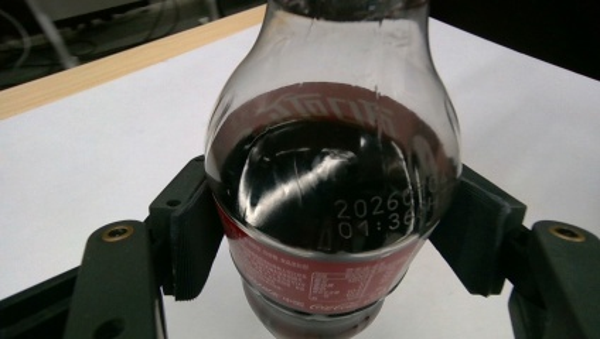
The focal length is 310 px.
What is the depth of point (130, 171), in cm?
28.2
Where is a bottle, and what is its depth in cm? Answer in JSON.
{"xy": [334, 151], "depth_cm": 6.8}
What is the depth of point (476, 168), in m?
0.294
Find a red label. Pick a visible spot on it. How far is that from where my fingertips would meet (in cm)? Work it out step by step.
Where the fingertips would meet: pixel (326, 190), depth: about 11.4 cm
Red label: pixel (319, 286), depth: about 7.5 cm
Forward = object depth - fingertip depth = 7.5 - 11.4 = -3.9 cm
Right of the fingertips: about -0.5 cm
Down from the fingertips: about 2.1 cm
Total distance = sqrt(forward^2 + right^2 + down^2) = sqrt((-3.9)^2 + (-0.5)^2 + 2.1^2) = 4.5 cm
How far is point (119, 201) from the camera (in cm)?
26.1
